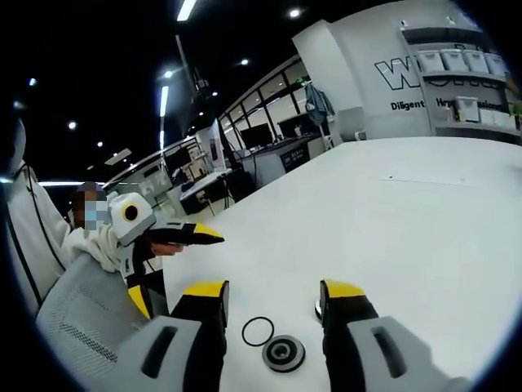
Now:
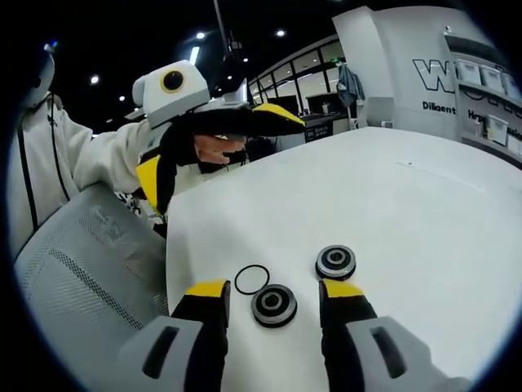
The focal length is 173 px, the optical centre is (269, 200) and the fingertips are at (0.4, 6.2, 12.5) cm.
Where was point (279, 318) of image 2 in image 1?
[290, 365]
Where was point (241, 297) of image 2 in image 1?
[251, 349]
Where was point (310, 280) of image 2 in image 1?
[312, 323]
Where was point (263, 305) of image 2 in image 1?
[273, 356]
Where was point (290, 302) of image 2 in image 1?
[298, 350]
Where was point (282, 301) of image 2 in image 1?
[290, 350]
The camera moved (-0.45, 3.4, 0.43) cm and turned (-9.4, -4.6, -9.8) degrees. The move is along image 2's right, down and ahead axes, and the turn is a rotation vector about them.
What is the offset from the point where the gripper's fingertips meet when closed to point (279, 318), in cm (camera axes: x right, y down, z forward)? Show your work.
Match in image 1: (290, 365)
Lens distortion: too large to triangulate
Depth ≈ 12.1 cm
Right of the camera ≈ 0.8 cm
Down from the camera ≈ 9.9 cm
Offset = (right, down, depth) - fingertips = (0.8, 9.9, 12.1) - (0.4, 6.2, 12.5) = (0.4, 3.7, -0.4) cm
Is that point where the fingertips would close? no
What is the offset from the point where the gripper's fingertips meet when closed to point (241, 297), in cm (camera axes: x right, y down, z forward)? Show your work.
Match in image 1: (251, 349)
Lens distortion: too large to triangulate
Depth ≈ 16.6 cm
Right of the camera ≈ -3.1 cm
Down from the camera ≈ 10.6 cm
Offset = (right, down, depth) - fingertips = (-3.1, 10.6, 16.6) - (0.4, 6.2, 12.5) = (-3.5, 4.4, 4.1) cm
Is that point where the fingertips would close? no
